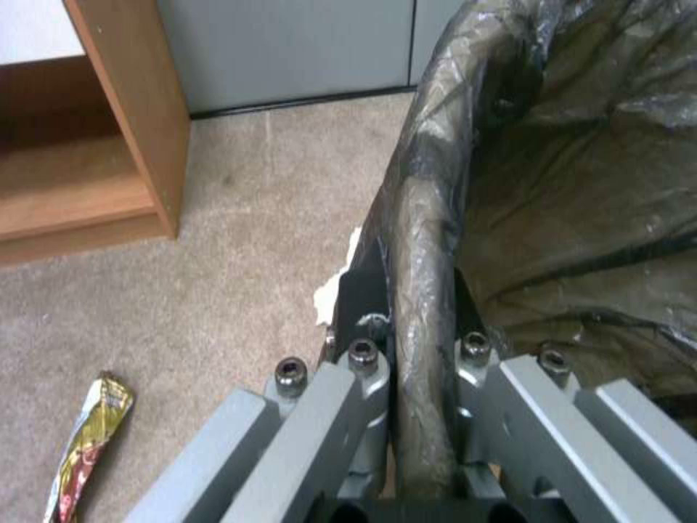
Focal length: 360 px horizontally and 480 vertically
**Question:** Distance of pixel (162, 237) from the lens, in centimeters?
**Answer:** Approximately 67.2 cm

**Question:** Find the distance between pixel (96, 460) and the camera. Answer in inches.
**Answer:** Approximately 17.4 in

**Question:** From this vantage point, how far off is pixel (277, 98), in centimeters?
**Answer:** Approximately 85.9 cm

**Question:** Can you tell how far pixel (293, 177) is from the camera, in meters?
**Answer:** Approximately 0.746 m

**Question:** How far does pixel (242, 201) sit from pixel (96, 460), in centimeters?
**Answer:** Approximately 40.6 cm

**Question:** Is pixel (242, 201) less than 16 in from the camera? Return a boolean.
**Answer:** False

